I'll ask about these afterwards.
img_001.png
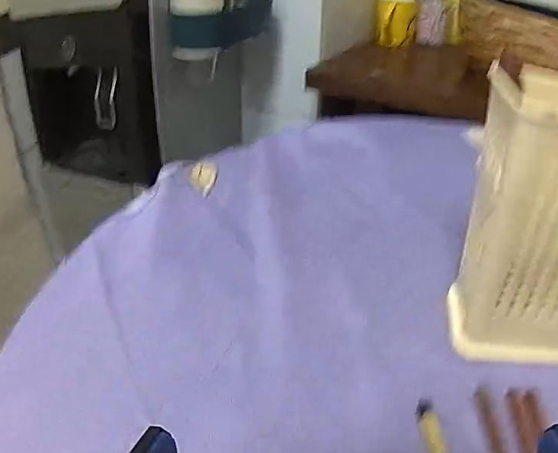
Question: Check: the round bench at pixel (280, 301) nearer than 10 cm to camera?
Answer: no

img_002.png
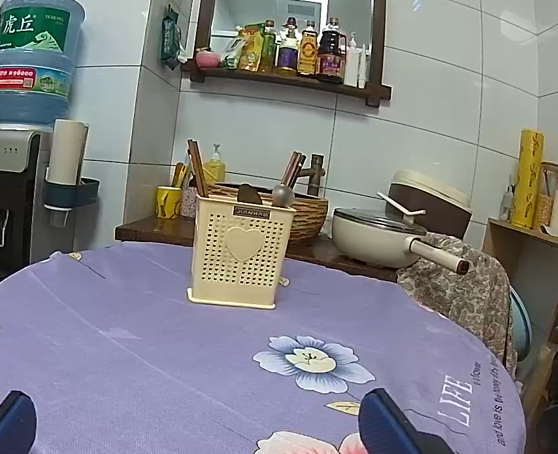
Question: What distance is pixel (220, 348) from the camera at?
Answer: That's 43.6 cm.

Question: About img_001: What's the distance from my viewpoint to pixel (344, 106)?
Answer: About 82.5 cm.

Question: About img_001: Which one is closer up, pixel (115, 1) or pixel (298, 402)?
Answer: Pixel (298, 402) is closest.

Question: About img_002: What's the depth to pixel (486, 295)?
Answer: Its depth is about 104.1 cm.

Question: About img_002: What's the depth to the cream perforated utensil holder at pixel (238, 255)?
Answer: Depth: 57.5 cm.

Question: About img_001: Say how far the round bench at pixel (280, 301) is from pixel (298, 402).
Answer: Close to 7.6 cm.

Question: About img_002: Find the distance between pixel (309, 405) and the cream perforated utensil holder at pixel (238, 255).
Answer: Around 27.2 cm, point to point.

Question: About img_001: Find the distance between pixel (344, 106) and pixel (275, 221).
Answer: Close to 52.5 cm.

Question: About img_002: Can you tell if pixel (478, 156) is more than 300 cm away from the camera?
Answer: no

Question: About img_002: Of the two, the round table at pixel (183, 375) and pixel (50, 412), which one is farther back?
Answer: It would be the round table at pixel (183, 375).

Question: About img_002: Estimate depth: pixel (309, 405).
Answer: Maybe 35.0 cm.

